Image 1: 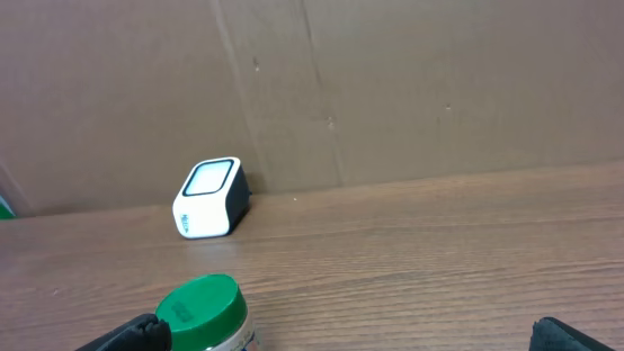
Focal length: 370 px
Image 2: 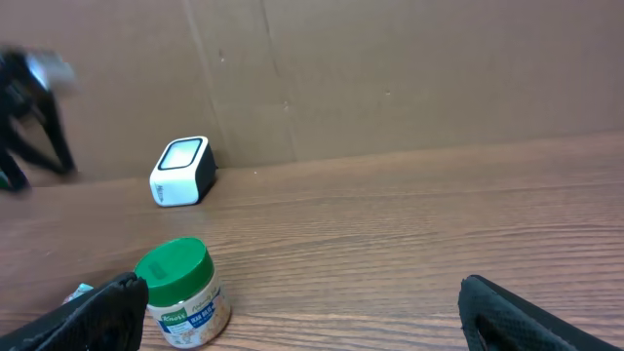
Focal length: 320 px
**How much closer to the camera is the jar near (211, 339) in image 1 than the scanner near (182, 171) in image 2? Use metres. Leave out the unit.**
0.284

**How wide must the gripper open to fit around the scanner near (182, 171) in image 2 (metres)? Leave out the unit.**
0.122

